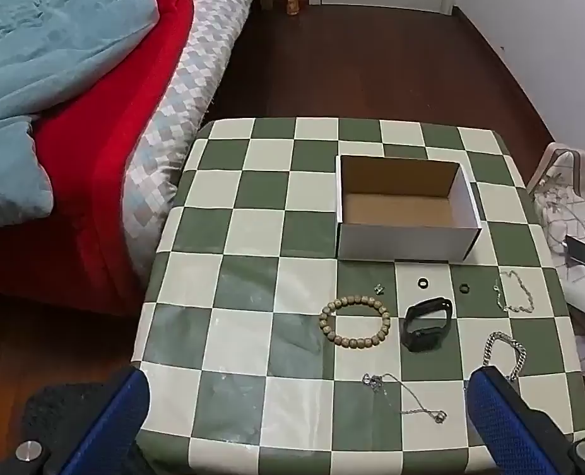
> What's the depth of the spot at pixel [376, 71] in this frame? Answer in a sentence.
Looking through the camera, the spot at pixel [376, 71] is about 160.4 centimetres away.
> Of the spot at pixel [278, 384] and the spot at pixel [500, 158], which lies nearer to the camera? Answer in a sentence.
Measured from the camera, the closer of the spot at pixel [278, 384] and the spot at pixel [500, 158] is the spot at pixel [278, 384].
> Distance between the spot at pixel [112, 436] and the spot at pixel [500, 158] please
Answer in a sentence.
The actual distance between the spot at pixel [112, 436] and the spot at pixel [500, 158] is close to 70.1 centimetres.
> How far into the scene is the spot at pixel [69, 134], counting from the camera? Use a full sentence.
The camera's distance to the spot at pixel [69, 134] comes out to 60.8 centimetres.
